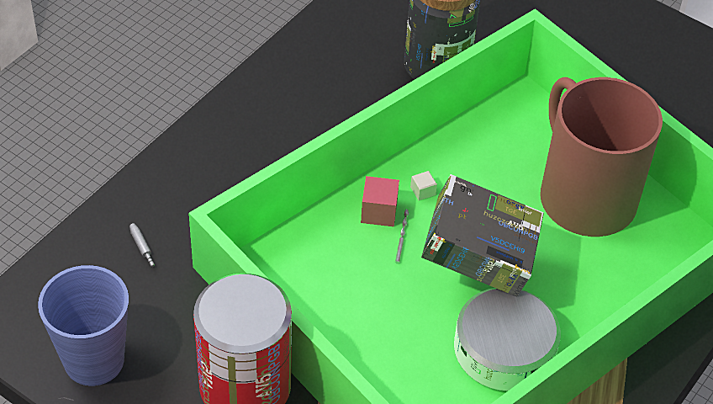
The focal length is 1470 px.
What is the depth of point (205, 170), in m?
1.34
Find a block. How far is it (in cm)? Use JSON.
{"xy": [423, 185], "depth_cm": 131.1}
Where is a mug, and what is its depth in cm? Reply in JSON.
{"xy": [589, 173], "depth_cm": 124.2}
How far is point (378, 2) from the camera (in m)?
1.49
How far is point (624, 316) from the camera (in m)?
1.16
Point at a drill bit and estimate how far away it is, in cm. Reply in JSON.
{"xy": [401, 238], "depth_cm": 128.8}
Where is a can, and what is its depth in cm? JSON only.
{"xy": [243, 341], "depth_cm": 109.0}
